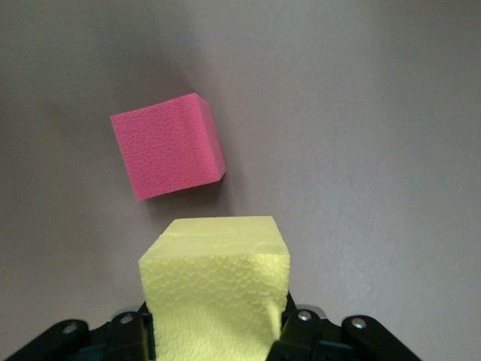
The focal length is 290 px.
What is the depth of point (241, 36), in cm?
23.7
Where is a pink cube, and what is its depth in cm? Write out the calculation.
Pixel: (167, 141)
Opposite edges: (157, 104), (181, 188)
Apparent span = sqrt((181 - 157)^2 + (188 - 104)^2) = 87 px
True span: about 5.7 cm
Distance from the camera = focal length * true span / apparent span = 290 * 5.7 / 87 = 19.0 cm
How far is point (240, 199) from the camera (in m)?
0.254
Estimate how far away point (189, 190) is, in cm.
25.3
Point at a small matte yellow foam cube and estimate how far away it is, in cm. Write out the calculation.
Pixel: (214, 274)
Opposite edges: (143, 288), (287, 288)
Apparent span = 287 - 143 = 144 px
True span: about 5.8 cm
Distance from the camera = focal length * true span / apparent span = 290 * 5.8 / 144 = 11.7 cm
